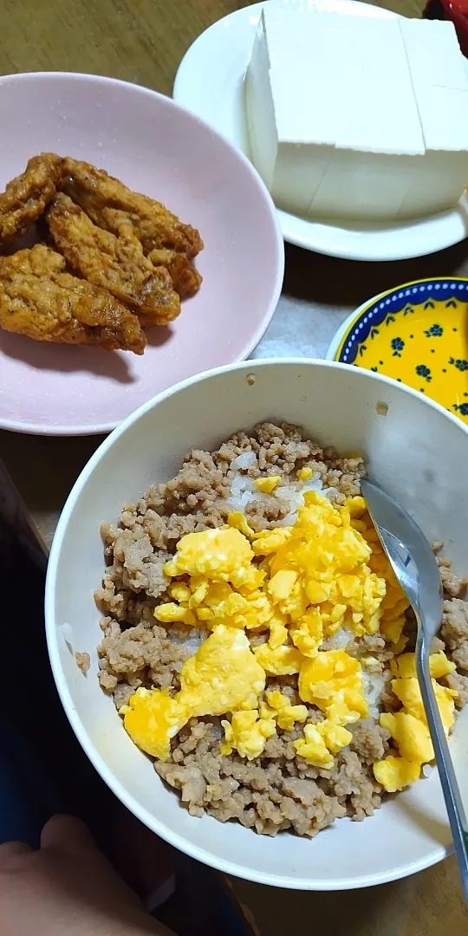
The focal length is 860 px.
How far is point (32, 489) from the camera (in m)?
0.375
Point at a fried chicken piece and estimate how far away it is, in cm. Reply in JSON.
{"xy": [127, 210], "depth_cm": 39.8}
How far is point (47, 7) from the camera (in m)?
0.462
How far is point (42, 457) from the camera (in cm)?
38.1
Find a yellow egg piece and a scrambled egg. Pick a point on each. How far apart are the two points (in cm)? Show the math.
Yellow egg piece: pixel (221, 675), depth ≈ 30.9 cm
Scrambled egg: pixel (287, 636), depth ≈ 32.7 cm
Difference in the image plane ≈ 2.7 cm
Depth difference = 32.7 - 30.9 = 1.8 cm
Total distance = sqrt(difference in the image plane^2 + depth difference^2) = sqrt(2.7^2 + 1.8^2) = 3.2 cm
